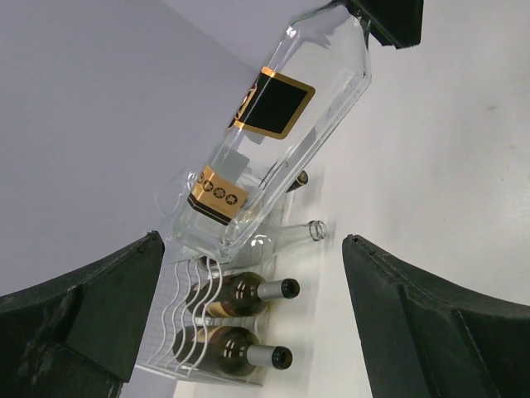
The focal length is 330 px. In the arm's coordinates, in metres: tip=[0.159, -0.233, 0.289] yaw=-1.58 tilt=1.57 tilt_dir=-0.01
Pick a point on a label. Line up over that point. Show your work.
Label: pixel (277, 99)
Where the gripper would land: (504, 351)
Error right in the picture ≈ 0.013 m (as if seen from straight overhead; perspective puts the point's pixel left of the landing spot)
Error up in the picture ≈ 0.109 m
Picture right, in the arm's axes = (cos(yaw), sin(yaw)) = (cos(-1.58), sin(-1.58)) = (-0.009, -1.000)
Picture up, in the arm's axes = (-sin(yaw), cos(yaw)) = (1.000, -0.009)
Move = error right · picture right + error up · picture up = 0.013 · (-0.009, -1.000) + 0.109 · (1.000, -0.009) = (0.109, -0.014) m
Goal = tip + move = (0.159, -0.233) + (0.109, -0.014) = (0.268, -0.247) m
Length of the move = √(0.109² + (-0.014)²) = 0.110 m
Lined up to begin with (within 0.02 m)? 0.110 ≥ 0.02, so no
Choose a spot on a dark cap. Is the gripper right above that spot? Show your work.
Dark cap: pixel (396, 18)
Where the gripper would land: (504, 351)
Error right in the picture ≈ 0.092 m (as if seen from straight overhead; perspective puts the point's pixel left of the landing spot)
Error up in the picture ≈ 0.132 m
Picture right, in the arm's axes = (cos(yaw), sin(yaw)) = (cos(-1.58), sin(-1.58)) = (-0.009, -1.000)
Picture up, in the arm's axes = (-sin(yaw), cos(yaw)) = (1.000, -0.009)
Move = error right · picture right + error up · picture up = 0.092 · (-0.009, -1.000) + 0.132 · (1.000, -0.009) = (0.131, -0.093) m
Goal = tip + move = (0.159, -0.233) + (0.131, -0.093) = (0.290, -0.326) m
Length of the move = √(0.131² + (-0.093)²) = 0.161 m
Lined up (within 0.02 m)? 0.161 ≥ 0.02, so no
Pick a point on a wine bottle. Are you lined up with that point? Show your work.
Wine bottle: pixel (234, 350)
Where the gripper would land: (504, 351)
Error right in the picture ≈ -0.323 m
Error up in the picture ≈ 0.059 m
Picture right, in the arm's axes = (cos(yaw), sin(yaw)) = (cos(-1.58), sin(-1.58)) = (-0.009, -1.000)
Picture up, in the arm's axes = (-sin(yaw), cos(yaw)) = (1.000, -0.009)
Move = error right · picture right + error up · picture up = -0.323 · (-0.009, -1.000) + 0.059 · (1.000, -0.009) = (0.062, 0.322) m
Goal = tip + move = (0.159, -0.233) + (0.062, 0.322) = (0.221, 0.089) m
Length of the move = √(0.062² + 0.322²) = 0.328 m
Lined up (within 0.02 m)? 0.328 ≥ 0.02, so no
